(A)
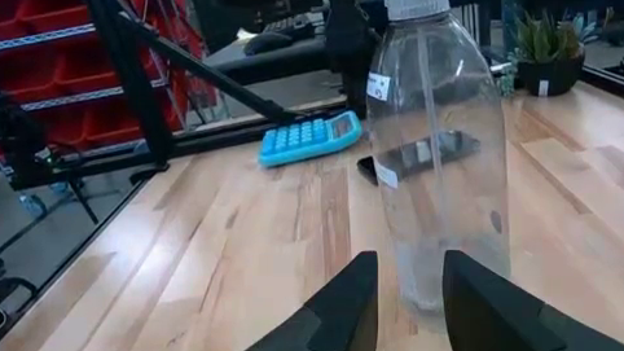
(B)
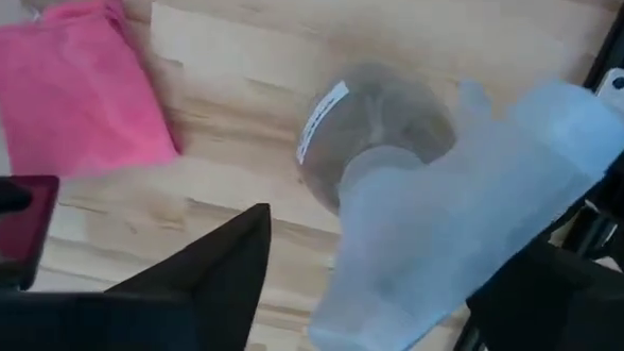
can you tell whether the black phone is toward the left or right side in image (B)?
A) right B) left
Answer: B
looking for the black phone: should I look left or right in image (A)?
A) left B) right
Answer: B
